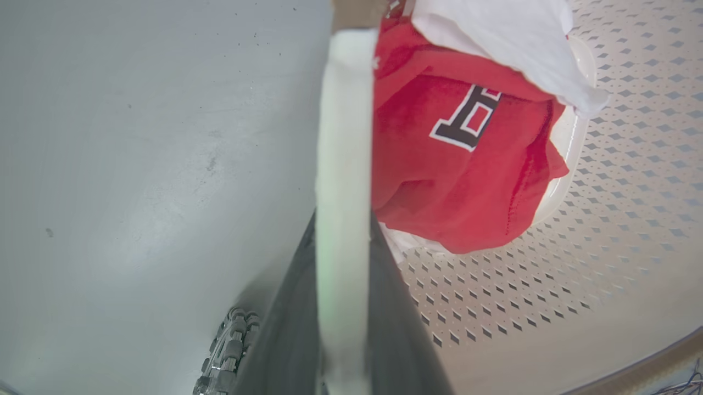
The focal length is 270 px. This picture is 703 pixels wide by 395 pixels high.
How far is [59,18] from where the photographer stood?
0.778 feet
